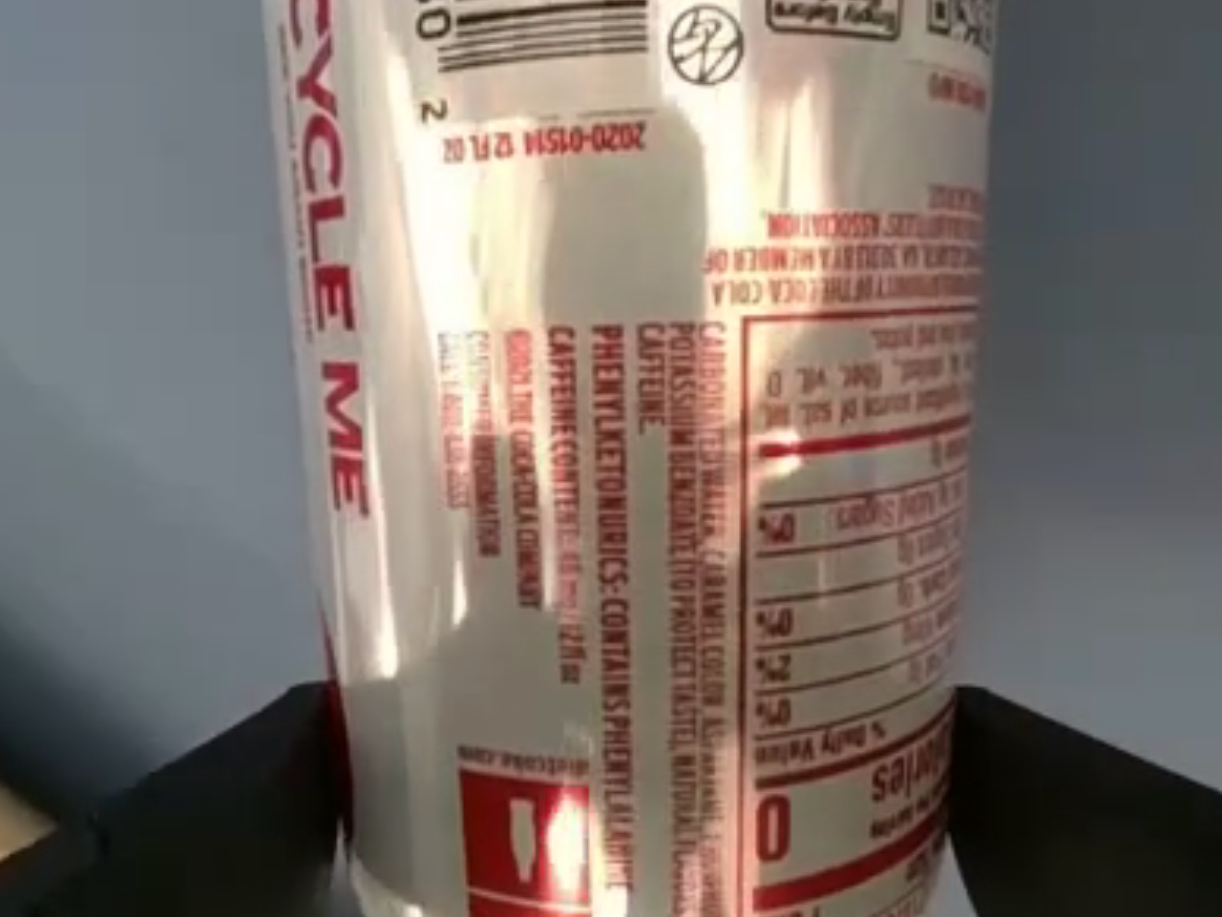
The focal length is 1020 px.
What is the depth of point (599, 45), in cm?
6.9
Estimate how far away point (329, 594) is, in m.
0.092
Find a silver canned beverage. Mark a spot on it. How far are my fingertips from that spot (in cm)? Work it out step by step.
Where the fingertips would meet: pixel (642, 737), depth ≈ 11.0 cm
Silver canned beverage: pixel (634, 181), depth ≈ 7.0 cm
Forward = object depth - fingertip depth = 7.0 - 11.0 = -4.0 cm
Right of the fingertips ≈ -0.4 cm
Down from the fingertips ≈ -4.5 cm
Straight-line distance = √(forward² + right² + down²) = √((-4.0)² + (-0.4)² + (-4.5)²) = 6.0 cm
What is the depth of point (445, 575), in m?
0.080
